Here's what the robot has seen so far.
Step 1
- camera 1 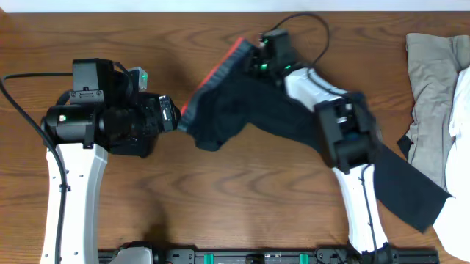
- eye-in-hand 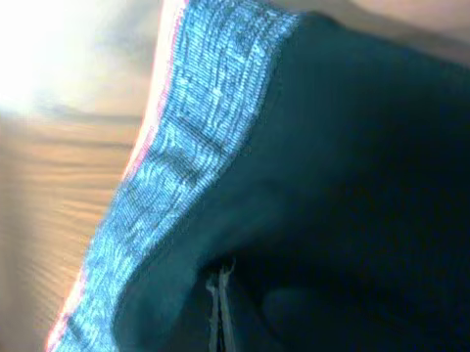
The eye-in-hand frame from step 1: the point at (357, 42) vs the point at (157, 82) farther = point at (157, 82)
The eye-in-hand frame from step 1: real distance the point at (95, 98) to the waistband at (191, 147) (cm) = 7.9
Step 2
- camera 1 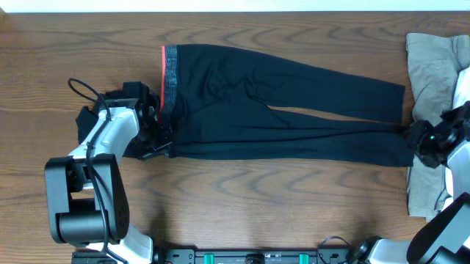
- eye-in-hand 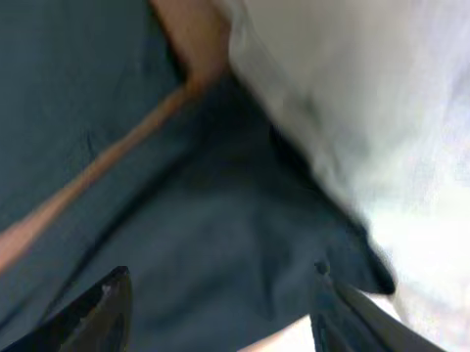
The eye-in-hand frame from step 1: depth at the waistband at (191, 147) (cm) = 11.7
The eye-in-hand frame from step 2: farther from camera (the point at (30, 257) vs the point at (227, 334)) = point at (30, 257)
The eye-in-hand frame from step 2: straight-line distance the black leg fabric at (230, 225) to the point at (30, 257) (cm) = 14.5
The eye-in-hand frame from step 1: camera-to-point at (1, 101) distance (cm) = 28.1
